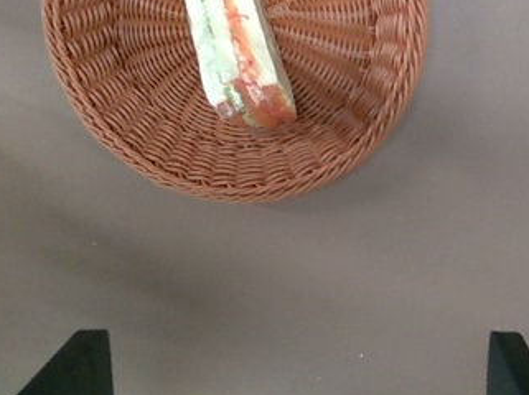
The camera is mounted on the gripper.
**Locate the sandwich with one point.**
[236, 37]

